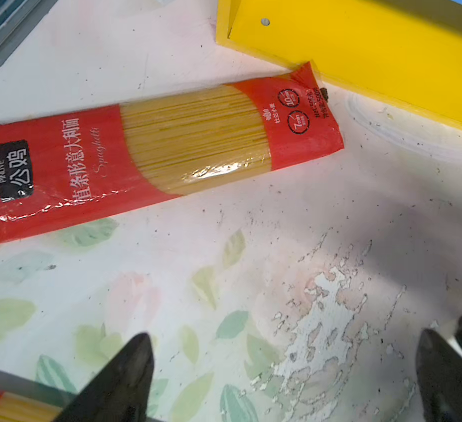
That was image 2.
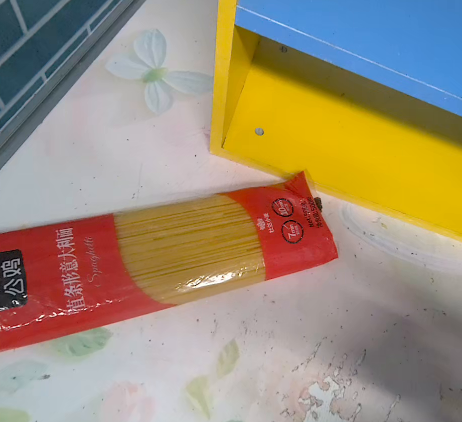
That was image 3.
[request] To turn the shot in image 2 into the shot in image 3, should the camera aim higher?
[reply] Yes
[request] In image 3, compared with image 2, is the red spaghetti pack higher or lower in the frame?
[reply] Lower
